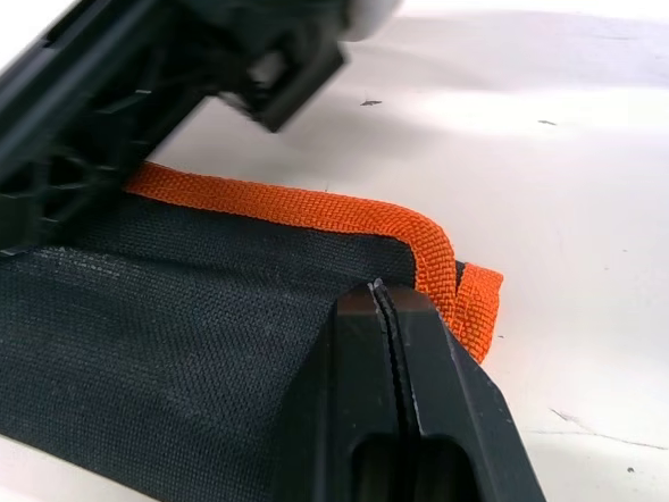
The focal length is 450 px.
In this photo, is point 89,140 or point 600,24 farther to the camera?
point 600,24

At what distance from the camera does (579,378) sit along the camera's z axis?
0.314 ft

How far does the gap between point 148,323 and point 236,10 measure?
0.066 meters

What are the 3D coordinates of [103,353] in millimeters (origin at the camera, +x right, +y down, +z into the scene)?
(-47, 21, 91)

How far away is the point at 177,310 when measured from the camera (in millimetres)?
96

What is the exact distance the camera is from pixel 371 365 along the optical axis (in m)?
0.065

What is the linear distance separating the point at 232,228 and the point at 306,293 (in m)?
0.025

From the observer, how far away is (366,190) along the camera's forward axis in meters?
0.129

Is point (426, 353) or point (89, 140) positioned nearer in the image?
point (426, 353)

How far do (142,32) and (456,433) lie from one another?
9.1 centimetres

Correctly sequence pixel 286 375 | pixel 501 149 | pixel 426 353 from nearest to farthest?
1. pixel 426 353
2. pixel 286 375
3. pixel 501 149

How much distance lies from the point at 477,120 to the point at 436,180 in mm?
28

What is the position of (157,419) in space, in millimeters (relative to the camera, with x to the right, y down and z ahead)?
(-33, 32, 84)

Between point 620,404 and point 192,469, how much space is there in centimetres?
8.7

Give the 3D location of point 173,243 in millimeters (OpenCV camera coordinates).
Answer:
(-38, -2, 106)

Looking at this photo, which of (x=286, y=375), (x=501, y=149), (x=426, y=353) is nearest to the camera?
(x=426, y=353)

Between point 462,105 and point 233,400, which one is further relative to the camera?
point 462,105

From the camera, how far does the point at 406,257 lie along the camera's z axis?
103mm

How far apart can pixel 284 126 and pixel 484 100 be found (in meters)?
0.070

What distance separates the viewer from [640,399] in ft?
0.303

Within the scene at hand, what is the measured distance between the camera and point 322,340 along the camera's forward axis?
7.3cm

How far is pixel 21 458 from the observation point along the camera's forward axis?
0.088m

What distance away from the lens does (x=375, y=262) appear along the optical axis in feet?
0.339
